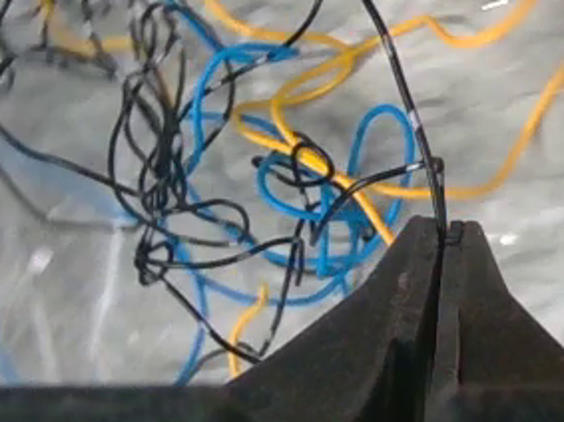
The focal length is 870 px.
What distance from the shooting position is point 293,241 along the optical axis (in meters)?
0.244

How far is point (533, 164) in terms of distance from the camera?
207 millimetres

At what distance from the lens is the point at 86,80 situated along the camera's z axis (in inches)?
10.43

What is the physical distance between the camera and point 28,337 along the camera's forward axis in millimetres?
295

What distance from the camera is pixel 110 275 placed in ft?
0.903

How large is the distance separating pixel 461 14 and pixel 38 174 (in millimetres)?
140

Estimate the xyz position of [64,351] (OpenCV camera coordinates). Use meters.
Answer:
(-0.063, 0.042, 0.289)

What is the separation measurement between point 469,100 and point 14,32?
140 millimetres

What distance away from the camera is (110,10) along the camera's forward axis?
0.842 feet

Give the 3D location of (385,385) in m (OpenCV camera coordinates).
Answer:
(0.009, 0.015, 0.079)

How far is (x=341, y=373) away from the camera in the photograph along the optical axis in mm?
83

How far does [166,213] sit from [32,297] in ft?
0.188

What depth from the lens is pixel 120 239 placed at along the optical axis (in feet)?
0.888

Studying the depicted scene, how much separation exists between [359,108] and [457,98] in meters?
0.027

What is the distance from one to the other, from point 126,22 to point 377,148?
0.082 meters

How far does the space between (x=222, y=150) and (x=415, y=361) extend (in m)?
0.168

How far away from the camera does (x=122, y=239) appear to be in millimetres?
271

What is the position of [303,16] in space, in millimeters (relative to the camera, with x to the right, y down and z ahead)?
(6, -51, 229)
